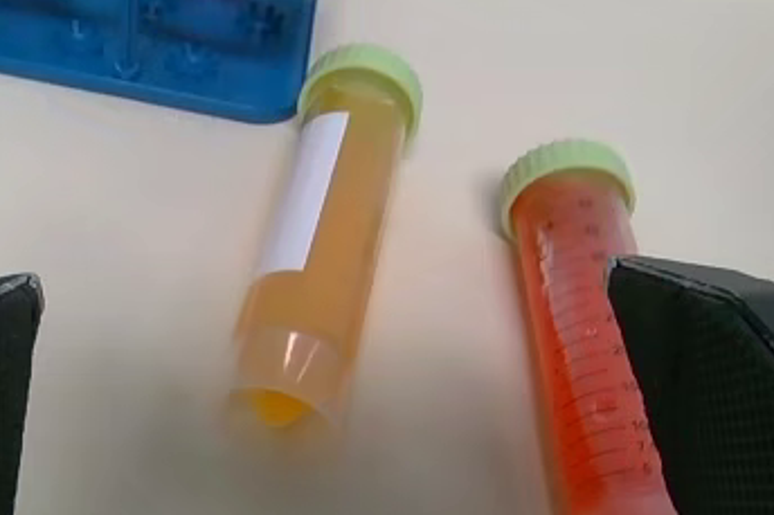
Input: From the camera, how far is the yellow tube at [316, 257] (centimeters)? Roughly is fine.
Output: 19 centimeters
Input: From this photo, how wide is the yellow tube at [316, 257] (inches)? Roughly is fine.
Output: 1 inch
